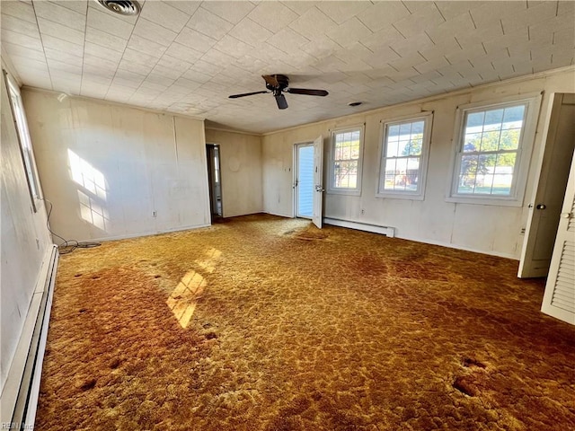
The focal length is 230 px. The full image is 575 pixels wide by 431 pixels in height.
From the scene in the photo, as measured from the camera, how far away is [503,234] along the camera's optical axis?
339cm

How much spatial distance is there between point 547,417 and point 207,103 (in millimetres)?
5042

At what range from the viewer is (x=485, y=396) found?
132cm

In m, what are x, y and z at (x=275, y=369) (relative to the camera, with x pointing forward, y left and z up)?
(1.51, 0.08, -1.00)

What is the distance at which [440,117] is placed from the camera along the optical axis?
12.5 feet

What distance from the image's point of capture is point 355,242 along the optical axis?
423cm

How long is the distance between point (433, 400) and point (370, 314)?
80 cm

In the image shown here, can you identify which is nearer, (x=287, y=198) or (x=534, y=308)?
(x=534, y=308)

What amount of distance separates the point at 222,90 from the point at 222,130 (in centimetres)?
309

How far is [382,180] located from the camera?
4.70 meters

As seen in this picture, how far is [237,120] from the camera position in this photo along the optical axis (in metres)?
5.43

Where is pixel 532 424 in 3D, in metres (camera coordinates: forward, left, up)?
(1.17, -1.23, -1.05)

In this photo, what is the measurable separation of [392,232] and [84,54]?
514 centimetres

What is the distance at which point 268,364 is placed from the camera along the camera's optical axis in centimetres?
155

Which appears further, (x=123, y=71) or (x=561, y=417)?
(x=123, y=71)

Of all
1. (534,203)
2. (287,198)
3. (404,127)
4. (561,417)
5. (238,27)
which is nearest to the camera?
(561,417)

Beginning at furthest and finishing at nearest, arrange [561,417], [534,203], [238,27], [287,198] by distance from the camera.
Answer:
[287,198], [534,203], [238,27], [561,417]

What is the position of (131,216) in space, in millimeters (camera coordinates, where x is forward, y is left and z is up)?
(4562, 3057, -26)

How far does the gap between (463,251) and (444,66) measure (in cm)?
268

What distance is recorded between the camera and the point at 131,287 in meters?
2.57

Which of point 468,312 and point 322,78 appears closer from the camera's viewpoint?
point 468,312

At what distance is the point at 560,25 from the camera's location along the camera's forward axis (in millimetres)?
1977

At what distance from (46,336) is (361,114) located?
18.0 ft
